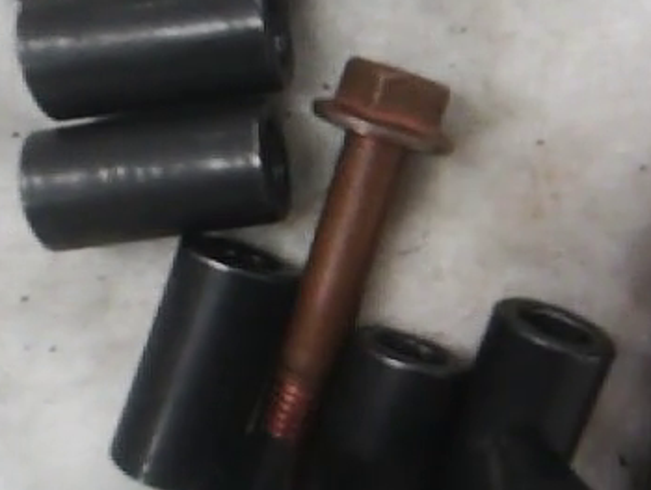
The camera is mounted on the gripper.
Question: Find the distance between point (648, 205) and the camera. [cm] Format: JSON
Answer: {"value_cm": 12.8}

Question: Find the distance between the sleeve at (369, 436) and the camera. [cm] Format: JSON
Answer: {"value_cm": 12.3}

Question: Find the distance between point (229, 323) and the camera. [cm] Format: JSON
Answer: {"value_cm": 12.5}

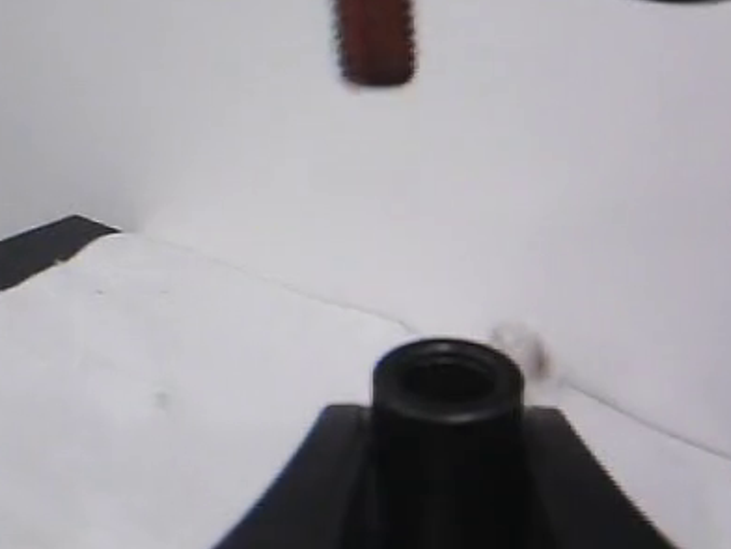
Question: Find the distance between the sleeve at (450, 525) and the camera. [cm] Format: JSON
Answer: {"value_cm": 10.4}

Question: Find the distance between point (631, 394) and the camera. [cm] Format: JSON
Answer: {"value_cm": 75.9}

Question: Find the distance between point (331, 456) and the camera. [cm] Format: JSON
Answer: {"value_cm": 10.1}

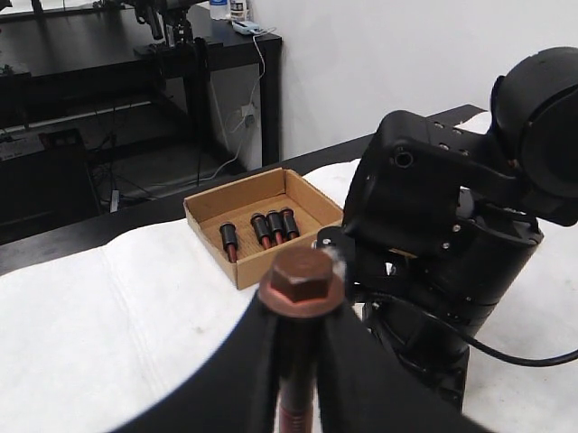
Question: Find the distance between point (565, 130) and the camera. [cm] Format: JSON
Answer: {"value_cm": 21.2}

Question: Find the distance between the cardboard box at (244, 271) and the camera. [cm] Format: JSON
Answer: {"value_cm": 47.8}

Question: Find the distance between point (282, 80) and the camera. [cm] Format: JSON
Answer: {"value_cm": 154.5}

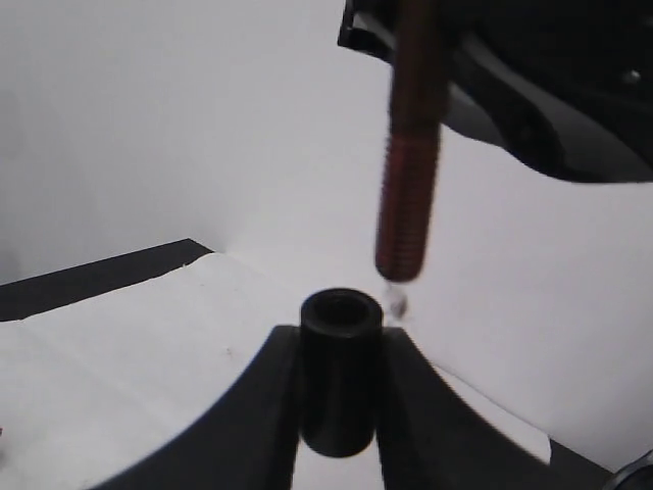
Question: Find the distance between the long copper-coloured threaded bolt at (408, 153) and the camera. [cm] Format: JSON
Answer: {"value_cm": 8.3}

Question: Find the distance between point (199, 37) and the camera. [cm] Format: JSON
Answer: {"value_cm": 79.5}

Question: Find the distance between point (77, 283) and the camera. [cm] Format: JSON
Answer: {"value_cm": 68.6}

